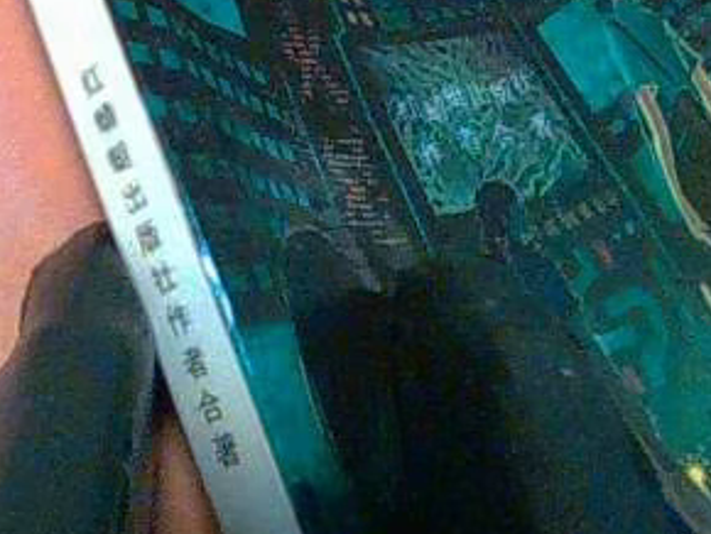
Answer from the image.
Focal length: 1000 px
### how much farther is the spot at pixel (167, 258) compared to the spot at pixel (72, 410)
I need it in meters.
About 0.022 m further away.

### Which is the far one, the spot at pixel (62, 481) or the spot at pixel (60, 238)?
the spot at pixel (60, 238)

### How far apart are the spot at pixel (72, 410) and the spot at pixel (3, 40) in real space, point to point? I need it in meters.
0.056 m

### What's the camera depth reading for the spot at pixel (266, 47)? I need it in meters.
The spot at pixel (266, 47) sits about 0.101 m away.

### How much more remote from the camera is the spot at pixel (3, 40) than the spot at pixel (136, 385)? I need it in meters.
The spot at pixel (3, 40) is 0.035 m farther back.

### Work out how far the spot at pixel (136, 385) is from the spot at pixel (60, 238). I need it in meters.
About 0.037 m apart.

